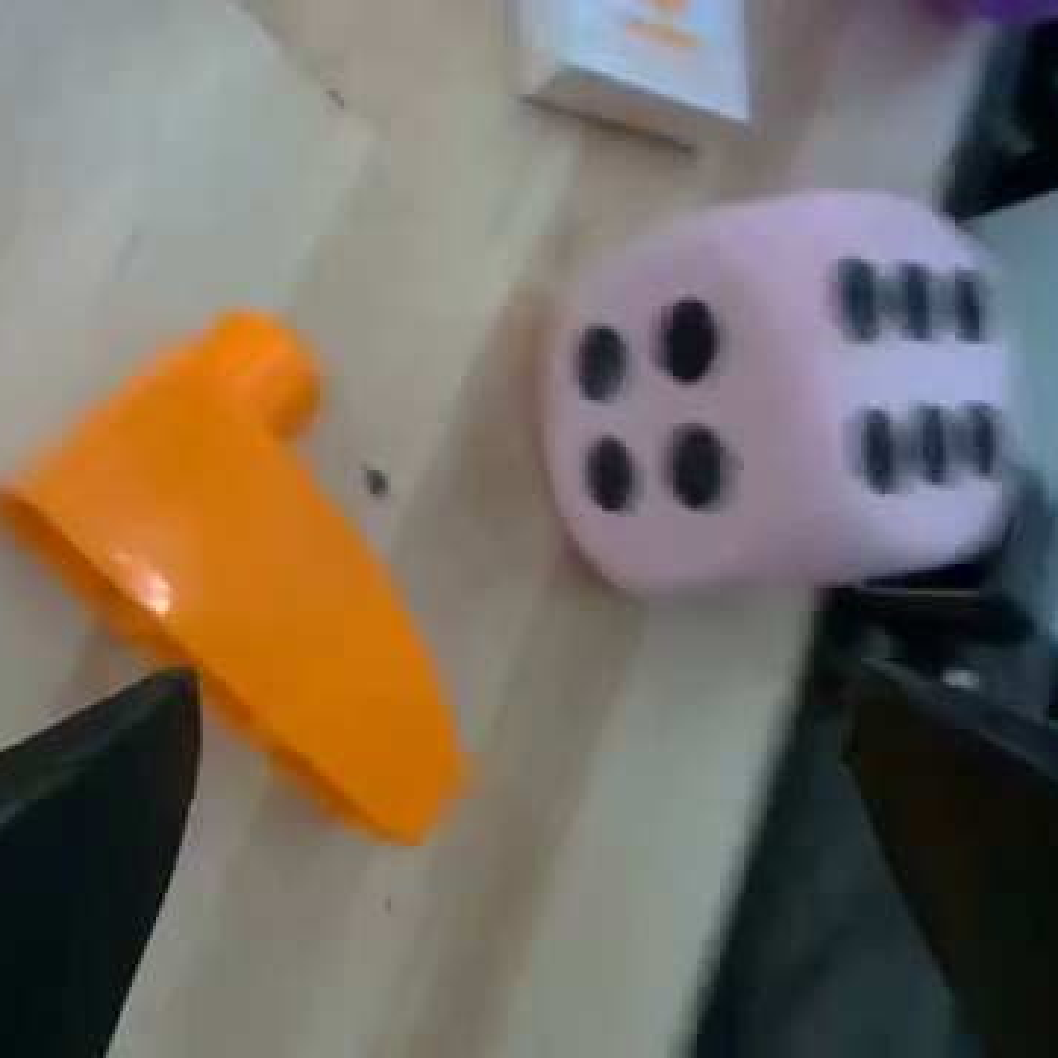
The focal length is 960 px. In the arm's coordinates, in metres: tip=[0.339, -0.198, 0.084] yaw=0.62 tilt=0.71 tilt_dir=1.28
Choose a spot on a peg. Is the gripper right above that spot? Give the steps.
Peg: pixel (236, 589)
Spot straight below the gripper: (298, 671)
Offset right in the image ≈ -0.012 m
Offset up in the image ≈ 0.014 m
Image right, in the arm's axes = (cos(yaw), sin(yaw)) = (cos(0.62), sin(0.62)) = (0.814, 0.581)
Image up, in the arm's axes = (-sin(yaw), cos(yaw)) = (-0.581, 0.814)
Move = offset right × image right + offset up × image up = -0.012 × (0.814, 0.581) + 0.014 × (-0.581, 0.814) = (-0.018, 0.004) m
Goal = tip + move = (0.339, -0.198) + (-0.018, 0.004) = (0.321, -0.194) m
Length of the move = √((-0.018)² + 0.004²) = 0.018 m
Lined up (within 0.02 m)? 0.018 < 0.02, so yes
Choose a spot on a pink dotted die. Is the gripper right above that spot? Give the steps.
Pink dotted die: pixel (777, 383)
Spot straight below the gripper: (298, 671)
Offset right in the image ≈ 0.078 m
Offset up in the image ≈ 0.051 m
Image right, in the arm's axes = (cos(yaw), sin(yaw)) = (cos(0.62), sin(0.62)) = (0.814, 0.581)
Image up, in the arm's axes = (-sin(yaw), cos(yaw)) = (-0.581, 0.814)
Move = offset right × image right + offset up × image up = 0.078 × (0.814, 0.581) + 0.051 × (-0.581, 0.814) = (0.034, 0.087) m
Goal = tip + move = (0.339, -0.198) + (0.034, 0.087) = (0.373, -0.111) m
Length of the move = √(0.034² + 0.087²) = 0.093 m
Lined up (within 0.02 m)? 0.093 ≥ 0.02, so no
